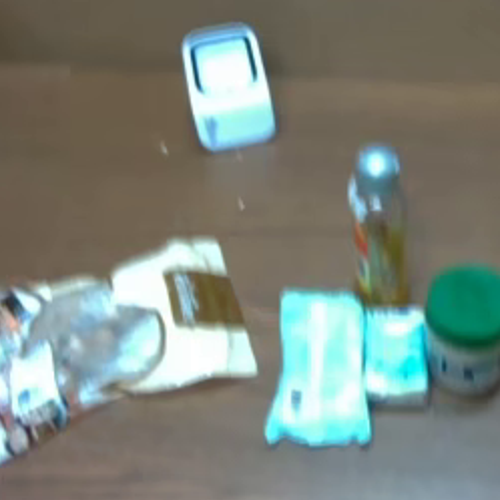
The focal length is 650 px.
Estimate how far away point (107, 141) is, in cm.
79.8
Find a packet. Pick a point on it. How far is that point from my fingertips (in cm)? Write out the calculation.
Where the fingertips would meet: pixel (320, 423), depth ≈ 9.5 cm
Packet: pixel (320, 418), depth ≈ 49.5 cm
Ahead = object depth - fingertip depth = 49.5 - 9.5 = 40.0 cm
Right of the fingertips ≈ -0.1 cm
Down from the fingertips ≈ 14.4 cm
Distance = sqrt(ahead^2 + right^2 + down^2) = sqrt(40.0^2 + (-0.1)^2 + 14.4^2) = 42.5 cm
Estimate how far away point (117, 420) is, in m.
0.526
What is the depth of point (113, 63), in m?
0.928
